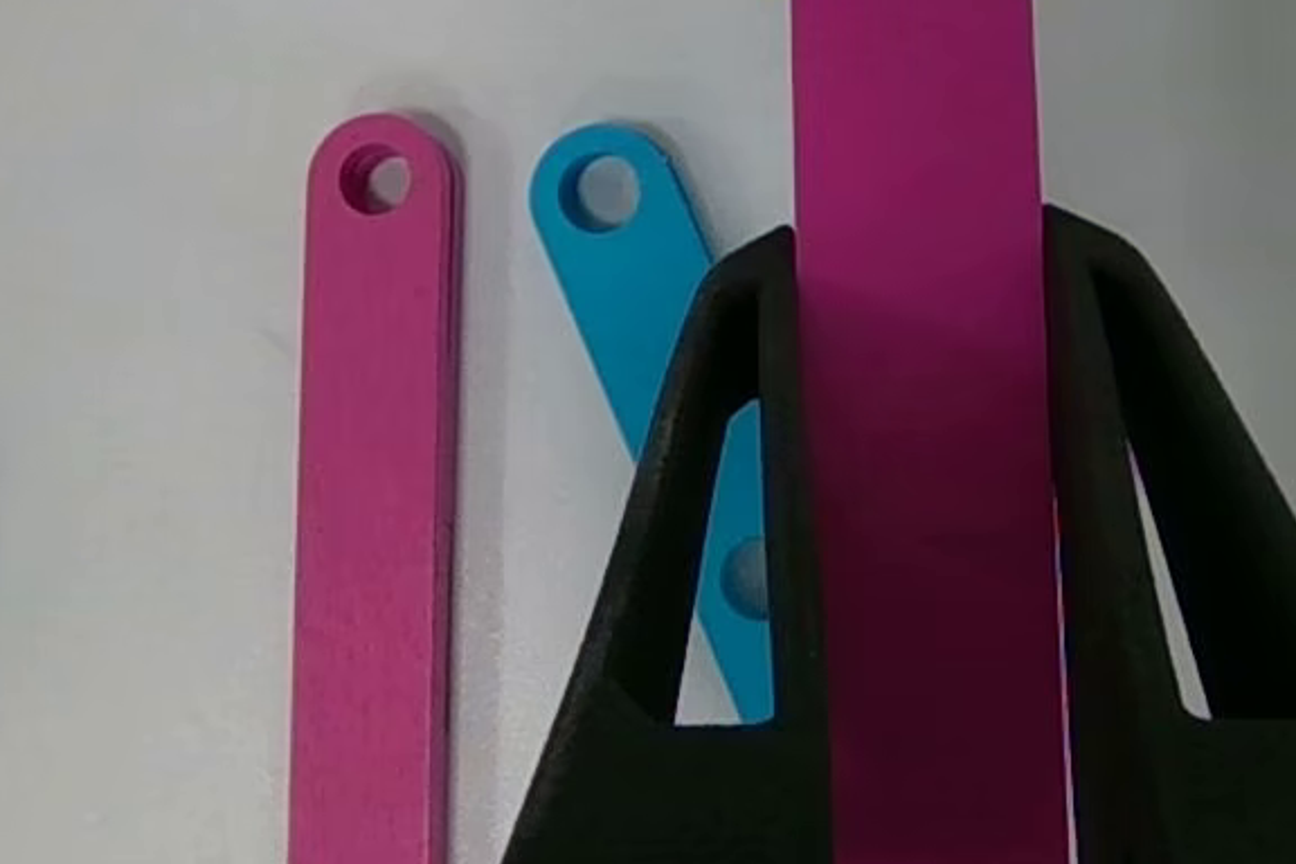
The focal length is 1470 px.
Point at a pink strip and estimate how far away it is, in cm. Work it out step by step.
Location: (916, 122)
Opposite edges: (798, 269), (1041, 258)
Apparent size = √((1041 − 798)² + (269 − 258)²) = 243 px
Actual size ≈ 2.0 cm
Depth = focal length × actual size / apparent size = 1470 × 2.0 / 243 = 12.1 cm
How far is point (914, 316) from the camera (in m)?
0.119
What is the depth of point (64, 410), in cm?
18.9
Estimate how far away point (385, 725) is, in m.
0.174
